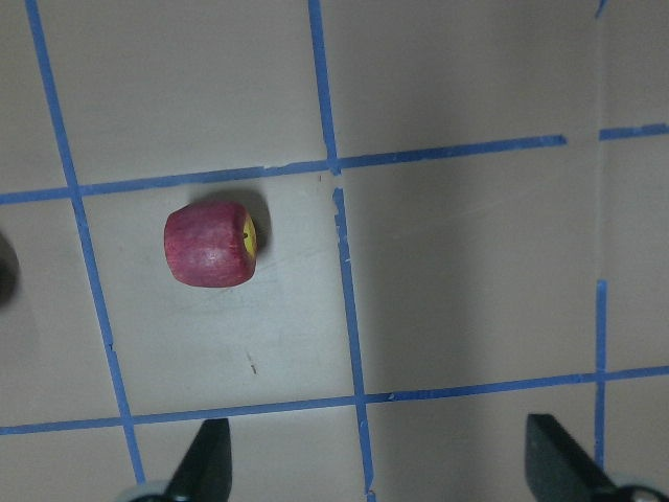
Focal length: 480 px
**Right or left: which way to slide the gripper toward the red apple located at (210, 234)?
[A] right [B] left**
[B] left

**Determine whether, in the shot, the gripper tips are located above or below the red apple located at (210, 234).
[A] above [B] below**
[B] below

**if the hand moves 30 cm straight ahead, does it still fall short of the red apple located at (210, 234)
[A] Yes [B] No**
[B] No

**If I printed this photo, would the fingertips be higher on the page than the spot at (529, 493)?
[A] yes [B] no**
[A] yes

